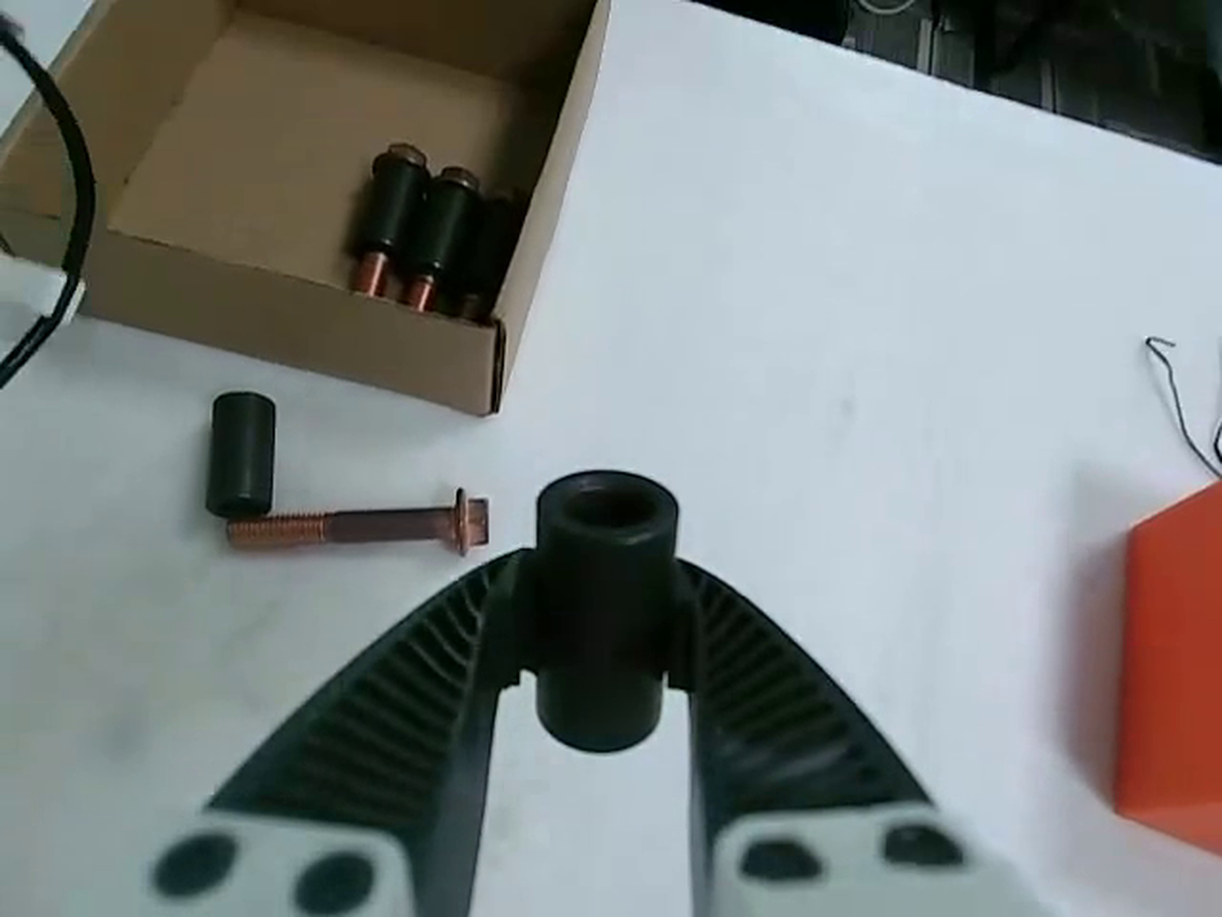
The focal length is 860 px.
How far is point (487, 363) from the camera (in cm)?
25.1
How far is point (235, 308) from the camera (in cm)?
25.3
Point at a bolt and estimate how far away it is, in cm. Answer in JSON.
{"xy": [461, 524], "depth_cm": 25.0}
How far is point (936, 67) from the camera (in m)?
1.40
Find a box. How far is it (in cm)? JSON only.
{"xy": [239, 119], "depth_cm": 31.7}
